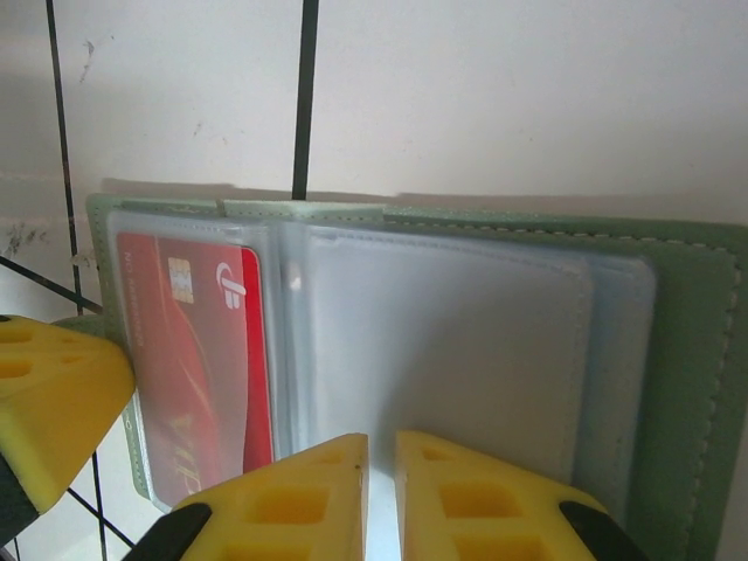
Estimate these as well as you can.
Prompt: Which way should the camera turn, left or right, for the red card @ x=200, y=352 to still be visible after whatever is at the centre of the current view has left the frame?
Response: left

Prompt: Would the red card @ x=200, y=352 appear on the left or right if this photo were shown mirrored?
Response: right

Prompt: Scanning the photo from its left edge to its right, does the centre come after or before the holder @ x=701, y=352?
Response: before

